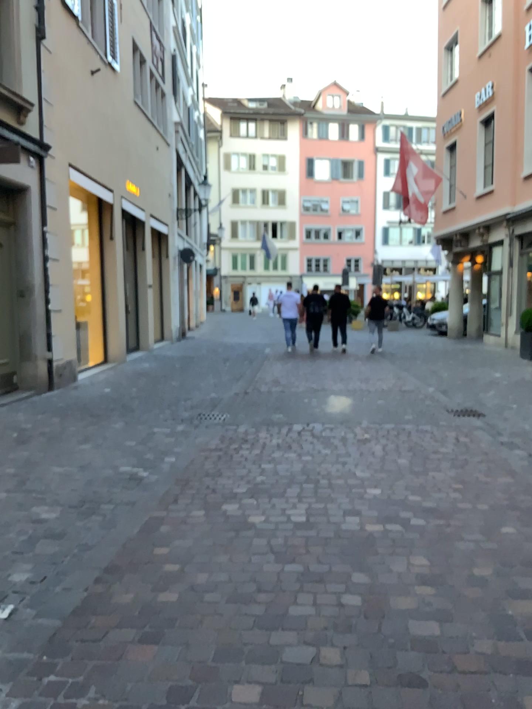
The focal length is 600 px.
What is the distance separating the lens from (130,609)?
8.29ft

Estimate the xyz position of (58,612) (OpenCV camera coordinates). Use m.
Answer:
(-0.88, 1.13, 2.53)

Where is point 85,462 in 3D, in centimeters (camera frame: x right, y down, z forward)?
(-144, 93, 480)

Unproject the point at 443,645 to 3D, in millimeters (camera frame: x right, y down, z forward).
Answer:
(660, 1104, 2205)

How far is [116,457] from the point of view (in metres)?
4.98

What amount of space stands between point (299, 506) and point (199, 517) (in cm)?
62

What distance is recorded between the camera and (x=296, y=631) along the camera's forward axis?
231cm

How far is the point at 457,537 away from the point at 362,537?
508 mm

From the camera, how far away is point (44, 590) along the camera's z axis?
2.74m

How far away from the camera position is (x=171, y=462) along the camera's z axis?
4848 mm

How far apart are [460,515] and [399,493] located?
49 cm

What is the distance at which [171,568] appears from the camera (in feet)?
9.57

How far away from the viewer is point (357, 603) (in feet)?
8.22

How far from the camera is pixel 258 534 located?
330 centimetres

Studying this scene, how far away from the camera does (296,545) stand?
3125 millimetres
